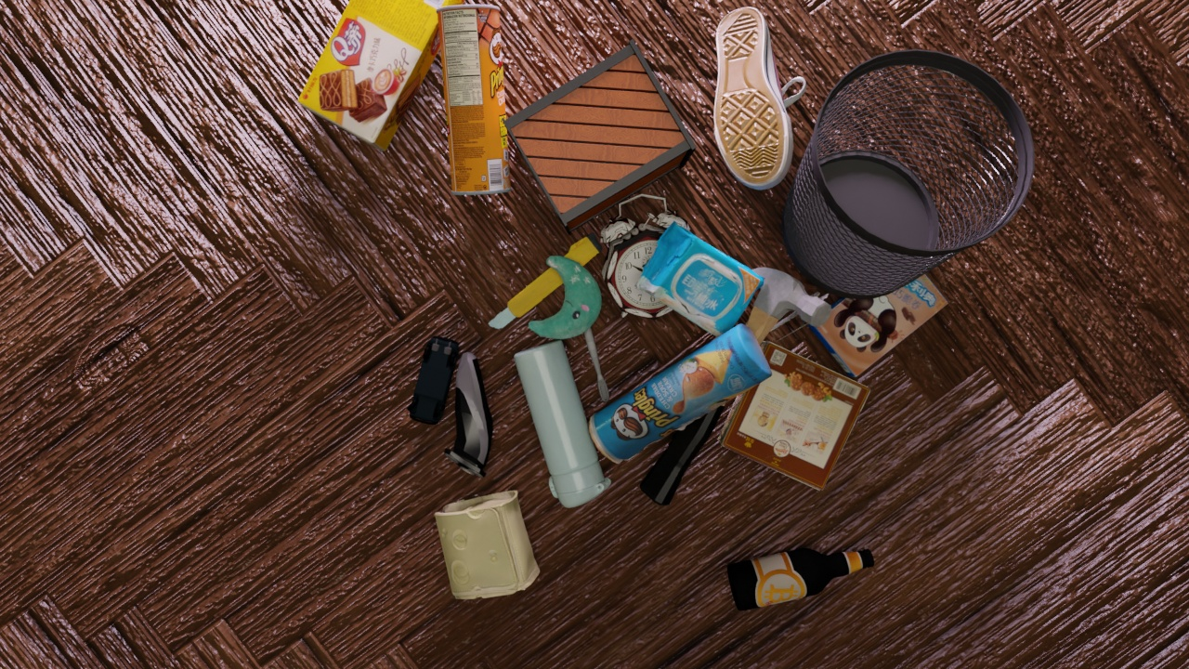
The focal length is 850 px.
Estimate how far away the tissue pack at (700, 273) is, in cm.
101.3
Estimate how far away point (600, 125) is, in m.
0.955
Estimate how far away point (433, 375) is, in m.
1.074
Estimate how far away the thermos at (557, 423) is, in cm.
107.7
